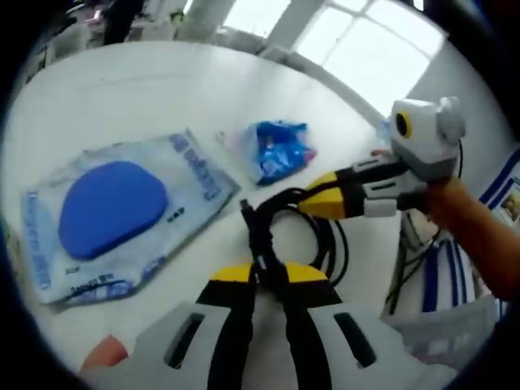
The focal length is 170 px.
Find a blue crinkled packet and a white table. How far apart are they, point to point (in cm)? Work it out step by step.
Blue crinkled packet: pixel (281, 149), depth ≈ 22.7 cm
White table: pixel (146, 89), depth ≈ 20.7 cm
Offset in the image plane ≈ 26.0 cm
Depth offset = 22.7 - 20.7 = 2.0 cm
Straight-line distance = sqrt(offset in the image plane^2 + depth offset^2) = sqrt(26.0^2 + 2.0^2) = 26.1 cm
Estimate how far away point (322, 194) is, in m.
0.16
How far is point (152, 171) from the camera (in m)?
0.13
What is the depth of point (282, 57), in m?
1.13
